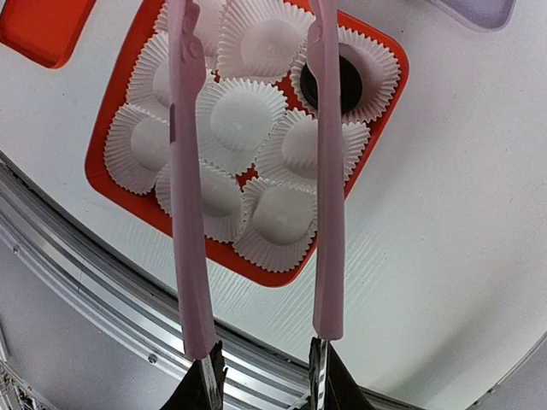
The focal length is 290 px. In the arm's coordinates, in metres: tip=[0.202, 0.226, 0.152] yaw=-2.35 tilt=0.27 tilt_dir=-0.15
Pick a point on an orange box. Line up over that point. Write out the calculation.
Orange box: at (273, 278)
Spot straight below the gripper: (293, 230)
Offset right in the picture ≈ -0.011 m
Offset up in the picture ≈ -0.025 m
Picture right, in the arm's axes = (cos(yaw), sin(yaw)) = (cos(-2.35), sin(-2.35)) = (-0.703, -0.711)
Picture up, in the arm's axes = (-sin(yaw), cos(yaw)) = (0.711, -0.703)
Move = offset right * picture right + offset up * picture up = -0.011 * (-0.703, -0.711) + (-0.025) * (0.711, -0.703) = (-0.010, 0.025) m
Goal = tip + move = (0.202, 0.226) + (-0.010, 0.025) = (0.192, 0.251) m
Length of the move = sqrt((-0.010)^2 + 0.025^2) = 0.027 m
Lined up already (within 0.02 m)? 0.027 >= 0.02, so no
